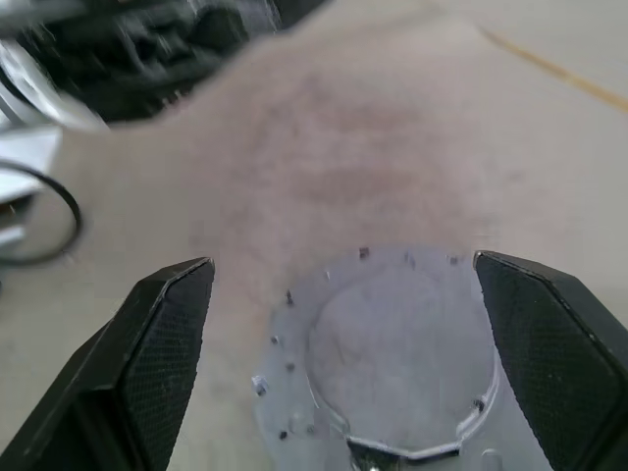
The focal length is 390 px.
the surface at <409, 95> vs the surface at <553, 371> nearer: the surface at <553, 371>
the surface at <258, 413> vs the surface at <602, 87> nearer camera: the surface at <258, 413>
range to the surface at <311, 128>: 27.0 centimetres
the surface at <176, 412> z-depth: 7.3 centimetres
